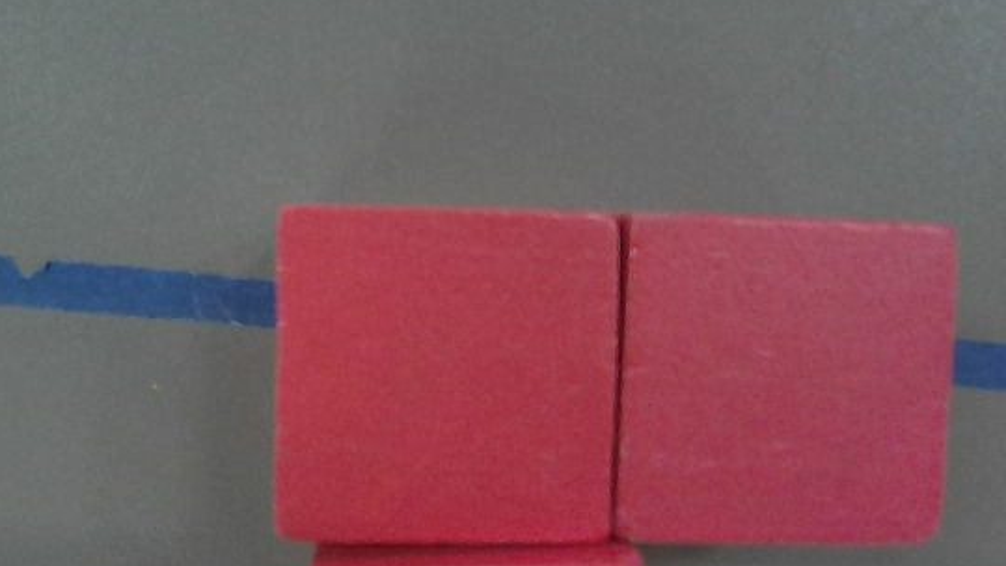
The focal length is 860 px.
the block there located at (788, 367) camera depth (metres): 0.132
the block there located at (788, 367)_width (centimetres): 5.1
